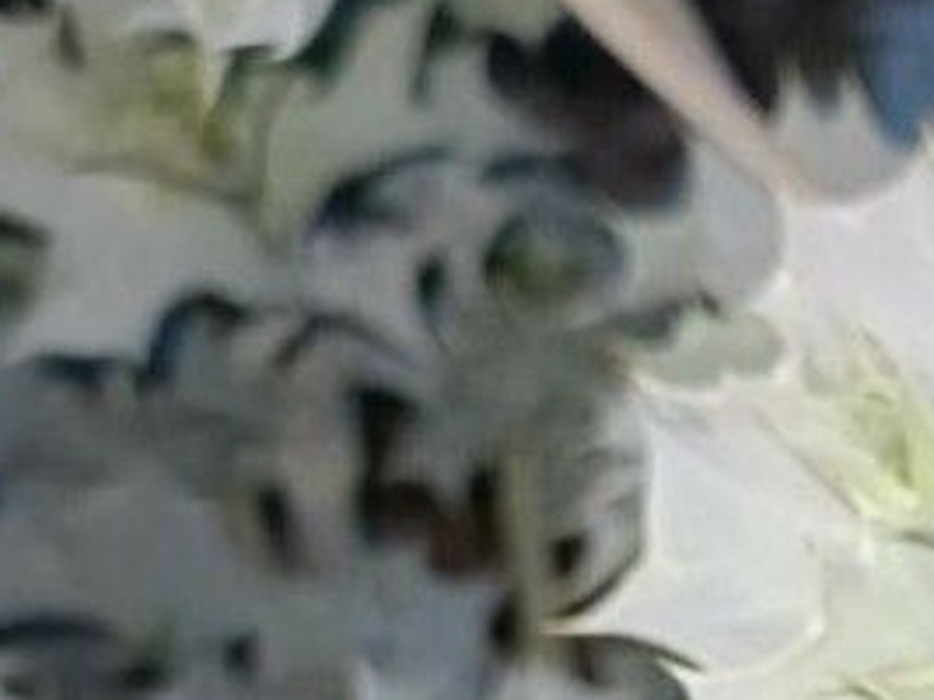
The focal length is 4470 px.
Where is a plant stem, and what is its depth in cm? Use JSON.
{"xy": [526, 551], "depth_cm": 61.7}
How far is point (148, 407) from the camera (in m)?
0.61
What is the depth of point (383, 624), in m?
0.62
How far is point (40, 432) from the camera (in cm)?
61.5
